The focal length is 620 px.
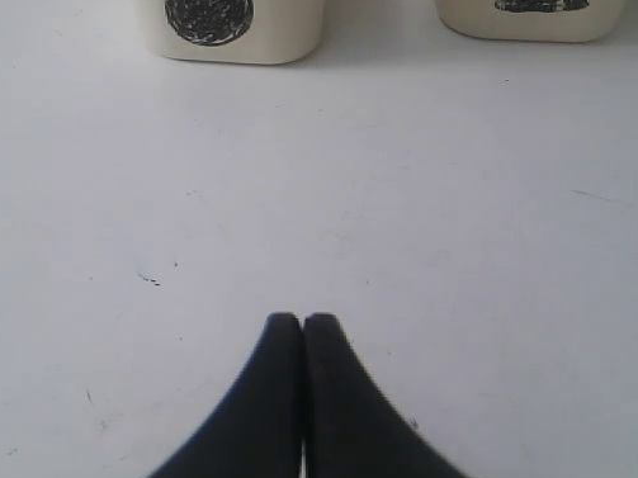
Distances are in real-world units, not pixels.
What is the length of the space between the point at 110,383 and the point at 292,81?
0.934ft

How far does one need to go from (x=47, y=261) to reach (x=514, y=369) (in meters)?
0.243

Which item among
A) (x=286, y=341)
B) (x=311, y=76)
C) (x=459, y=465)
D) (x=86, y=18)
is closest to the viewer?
(x=286, y=341)

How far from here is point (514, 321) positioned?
31.8cm

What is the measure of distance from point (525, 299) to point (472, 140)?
144 mm

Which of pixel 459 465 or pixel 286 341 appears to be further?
pixel 459 465

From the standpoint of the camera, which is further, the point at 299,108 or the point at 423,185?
the point at 299,108

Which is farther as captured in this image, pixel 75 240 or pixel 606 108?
pixel 606 108

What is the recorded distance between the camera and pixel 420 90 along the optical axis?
479 mm

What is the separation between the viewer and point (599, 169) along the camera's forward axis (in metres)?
0.414

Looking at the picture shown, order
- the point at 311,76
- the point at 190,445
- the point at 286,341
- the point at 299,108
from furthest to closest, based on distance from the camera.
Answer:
1. the point at 311,76
2. the point at 299,108
3. the point at 286,341
4. the point at 190,445

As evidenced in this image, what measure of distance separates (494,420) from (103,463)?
0.536 ft

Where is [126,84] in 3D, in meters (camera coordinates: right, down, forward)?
(-0.149, -0.119, 0.471)

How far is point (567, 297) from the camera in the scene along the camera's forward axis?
0.332 m

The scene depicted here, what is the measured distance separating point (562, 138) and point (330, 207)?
0.181 meters

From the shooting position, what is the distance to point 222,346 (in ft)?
0.980

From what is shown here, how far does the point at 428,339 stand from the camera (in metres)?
0.308

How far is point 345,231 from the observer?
0.360m

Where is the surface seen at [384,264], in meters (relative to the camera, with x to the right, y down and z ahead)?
(0.036, 0.014, 0.343)

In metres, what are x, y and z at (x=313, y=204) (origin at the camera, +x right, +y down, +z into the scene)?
(-0.003, -0.021, 0.376)

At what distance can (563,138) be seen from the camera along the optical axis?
43.8 centimetres

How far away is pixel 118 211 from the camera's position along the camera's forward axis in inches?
14.40

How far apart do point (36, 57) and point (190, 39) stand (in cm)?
13.3
